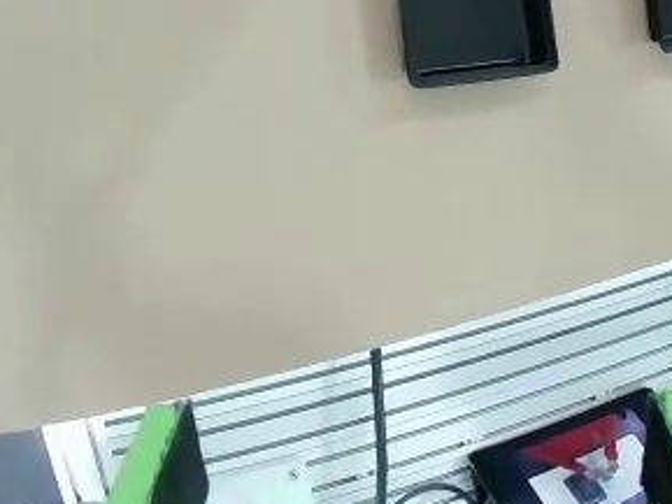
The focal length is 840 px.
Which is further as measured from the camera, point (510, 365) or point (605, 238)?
point (510, 365)

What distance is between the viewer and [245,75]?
2.051 feet

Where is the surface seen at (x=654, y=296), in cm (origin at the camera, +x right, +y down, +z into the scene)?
(36.9, 5.7, 92.9)

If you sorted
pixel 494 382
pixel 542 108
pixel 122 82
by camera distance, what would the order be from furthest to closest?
pixel 494 382 > pixel 542 108 > pixel 122 82

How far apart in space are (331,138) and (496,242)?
0.565 feet

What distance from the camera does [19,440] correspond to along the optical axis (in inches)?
56.84

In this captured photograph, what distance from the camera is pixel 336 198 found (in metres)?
0.659

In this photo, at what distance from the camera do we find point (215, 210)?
63.1 centimetres

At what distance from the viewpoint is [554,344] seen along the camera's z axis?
0.894 m

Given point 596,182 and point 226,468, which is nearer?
point 596,182

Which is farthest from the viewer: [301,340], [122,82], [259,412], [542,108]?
[259,412]

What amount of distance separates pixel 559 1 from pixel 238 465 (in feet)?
1.749

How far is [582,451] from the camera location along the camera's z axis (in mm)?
877

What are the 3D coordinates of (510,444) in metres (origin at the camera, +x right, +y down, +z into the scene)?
(0.186, 0.214, 0.887)

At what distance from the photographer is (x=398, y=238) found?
2.232ft

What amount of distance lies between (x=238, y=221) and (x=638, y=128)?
1.256 ft

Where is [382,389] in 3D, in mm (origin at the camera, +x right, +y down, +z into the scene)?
(43, 131, 792)

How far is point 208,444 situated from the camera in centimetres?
79.0

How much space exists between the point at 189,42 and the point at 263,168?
4.37 inches

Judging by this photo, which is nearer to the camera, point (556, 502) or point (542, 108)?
point (542, 108)

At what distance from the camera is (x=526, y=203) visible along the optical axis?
714mm

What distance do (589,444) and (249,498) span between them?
0.372 meters

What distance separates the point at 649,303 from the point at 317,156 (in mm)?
488
